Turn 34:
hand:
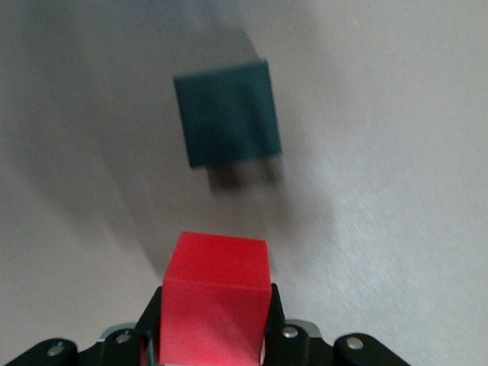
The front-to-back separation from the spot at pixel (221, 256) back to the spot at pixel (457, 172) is 2.4 cm.
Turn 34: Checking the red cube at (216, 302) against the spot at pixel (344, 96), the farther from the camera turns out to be the spot at pixel (344, 96).
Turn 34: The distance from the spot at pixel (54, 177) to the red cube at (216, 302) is 10.8 cm.
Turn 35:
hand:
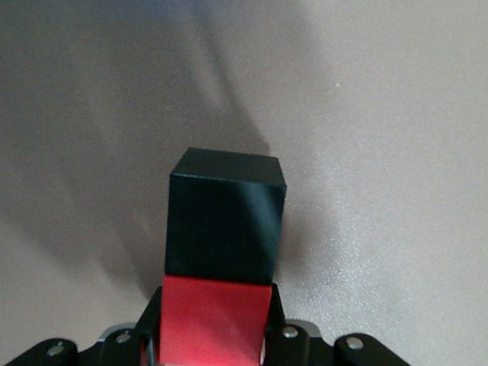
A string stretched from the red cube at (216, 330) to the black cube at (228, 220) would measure 3.8 cm.
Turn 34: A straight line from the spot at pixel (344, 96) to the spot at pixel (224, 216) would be 7.7 cm long.
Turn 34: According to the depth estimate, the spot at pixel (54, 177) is 17.5 cm from the camera.
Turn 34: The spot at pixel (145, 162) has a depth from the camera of 17.0 cm.
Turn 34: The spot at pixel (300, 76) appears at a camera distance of 15.8 cm.
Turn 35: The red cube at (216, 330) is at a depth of 12.2 cm.
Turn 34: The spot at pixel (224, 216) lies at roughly 17.2 cm from the camera.
